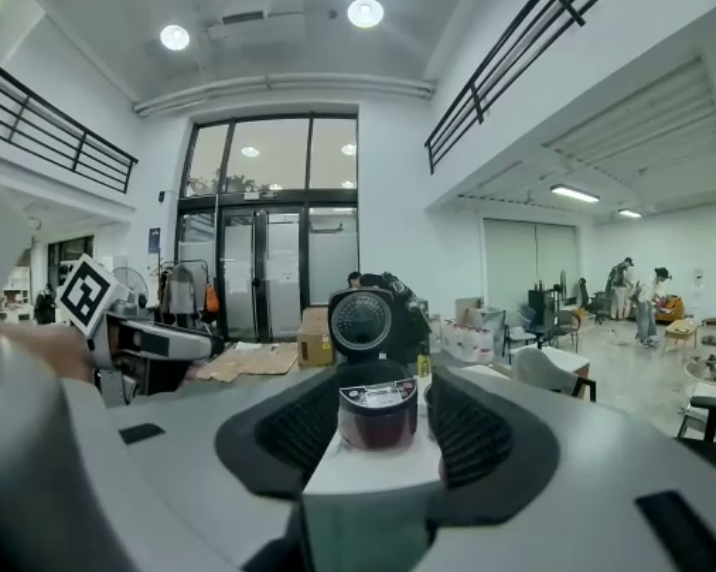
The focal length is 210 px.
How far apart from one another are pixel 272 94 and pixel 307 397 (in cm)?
485.6

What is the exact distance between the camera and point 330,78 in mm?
2720

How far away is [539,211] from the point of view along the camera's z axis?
352.9 centimetres

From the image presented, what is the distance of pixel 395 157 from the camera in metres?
3.344

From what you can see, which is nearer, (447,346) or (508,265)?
(447,346)

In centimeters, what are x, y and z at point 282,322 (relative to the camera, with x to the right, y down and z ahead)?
(-131.8, 63.6, 370.0)

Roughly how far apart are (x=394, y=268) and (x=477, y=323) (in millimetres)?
1663

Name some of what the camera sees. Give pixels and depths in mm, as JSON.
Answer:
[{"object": "far-off cooker", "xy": [378, 416], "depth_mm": 494}]

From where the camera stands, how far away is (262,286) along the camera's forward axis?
361.7 cm

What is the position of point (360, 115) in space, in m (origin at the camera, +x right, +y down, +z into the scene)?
(-0.042, -3.133, 3.254)

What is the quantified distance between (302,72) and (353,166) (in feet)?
6.265

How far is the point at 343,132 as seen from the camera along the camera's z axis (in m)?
3.506

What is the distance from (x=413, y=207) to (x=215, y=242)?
3531 millimetres

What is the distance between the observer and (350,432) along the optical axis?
0.530 meters

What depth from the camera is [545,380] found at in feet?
2.958

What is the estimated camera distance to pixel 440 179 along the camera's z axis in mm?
2758

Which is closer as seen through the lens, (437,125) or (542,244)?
(437,125)

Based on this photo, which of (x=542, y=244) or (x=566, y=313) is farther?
(x=542, y=244)
